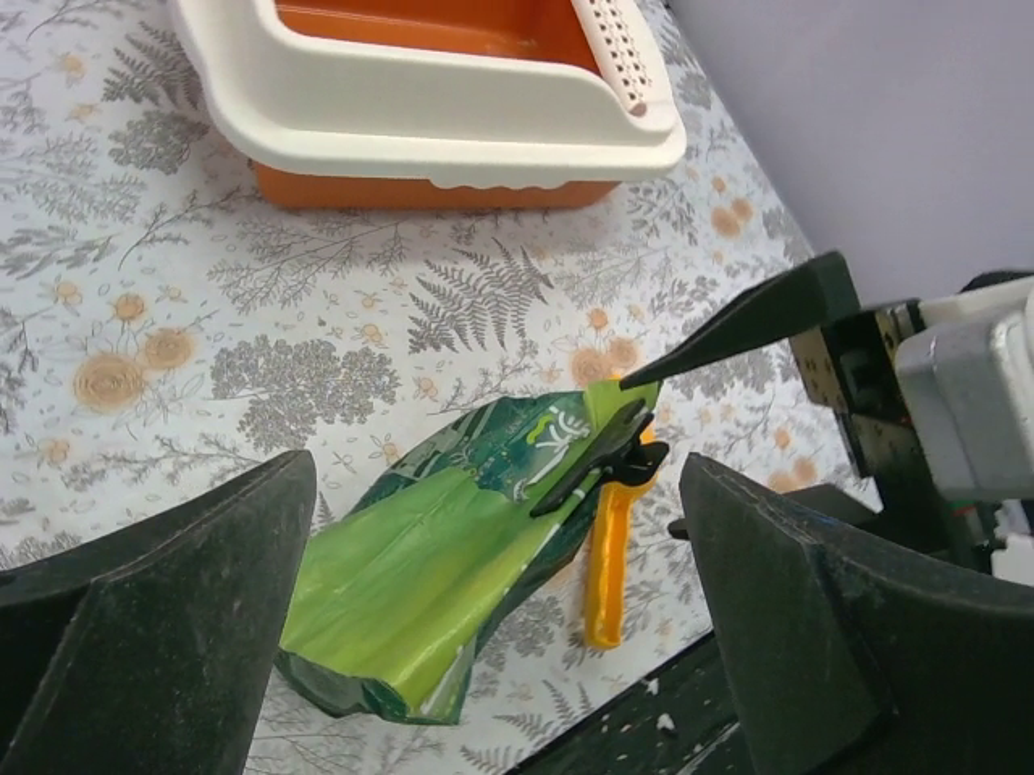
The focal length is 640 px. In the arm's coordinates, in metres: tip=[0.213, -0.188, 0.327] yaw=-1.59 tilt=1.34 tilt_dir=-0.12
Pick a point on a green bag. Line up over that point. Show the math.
Green bag: at (407, 585)
Where the gripper would land: (355, 567)
Offset right in the image ≈ 0.017 m
Offset up in the image ≈ -0.009 m
Image right, in the arm's axes = (cos(yaw), sin(yaw)) = (cos(-1.59), sin(-1.59)) = (-0.019, -1.000)
Image up, in the arm's axes = (-sin(yaw), cos(yaw)) = (1.000, -0.019)
Move = offset right * image right + offset up * image up = 0.017 * (-0.019, -1.000) + (-0.009) * (1.000, -0.019) = (-0.009, -0.017) m
Target = tip + move = (0.213, -0.188) + (-0.009, -0.017) = (0.204, -0.205) m
Length of the move = sqrt((-0.009)^2 + (-0.017)^2) = 0.019 m
Lined up to begin with (within 0.02 m)? 0.019 < 0.02, so yes
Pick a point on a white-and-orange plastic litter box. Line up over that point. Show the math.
White-and-orange plastic litter box: at (361, 104)
Where the gripper would land: (355, 567)
Offset right in the image ≈ -0.025 m
Offset up in the image ≈ 0.283 m
Image right, in the arm's axes = (cos(yaw), sin(yaw)) = (cos(-1.59), sin(-1.59)) = (-0.019, -1.000)
Image up, in the arm's axes = (-sin(yaw), cos(yaw)) = (1.000, -0.019)
Move = offset right * image right + offset up * image up = -0.025 * (-0.019, -1.000) + 0.283 * (1.000, -0.019) = (0.283, 0.020) m
Target = tip + move = (0.213, -0.188) + (0.283, 0.020) = (0.496, -0.168) m
Length of the move = sqrt(0.283^2 + 0.020^2) = 0.284 m
Lined up to begin with (within 0.02 m)? 0.284 >= 0.02, so no
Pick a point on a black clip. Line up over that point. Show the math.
Black clip: at (626, 460)
Where the gripper would land: (355, 567)
Offset right in the image ≈ 0.115 m
Offset up in the image ≈ 0.053 m
Image right, in the arm's axes = (cos(yaw), sin(yaw)) = (cos(-1.59), sin(-1.59)) = (-0.019, -1.000)
Image up, in the arm's axes = (-sin(yaw), cos(yaw)) = (1.000, -0.019)
Move = offset right * image right + offset up * image up = 0.115 * (-0.019, -1.000) + 0.053 * (1.000, -0.019) = (0.051, -0.116) m
Target = tip + move = (0.213, -0.188) + (0.051, -0.116) = (0.264, -0.304) m
Length of the move = sqrt(0.051^2 + (-0.116)^2) = 0.127 m
Lined up to begin with (within 0.02 m)? 0.127 >= 0.02, so no
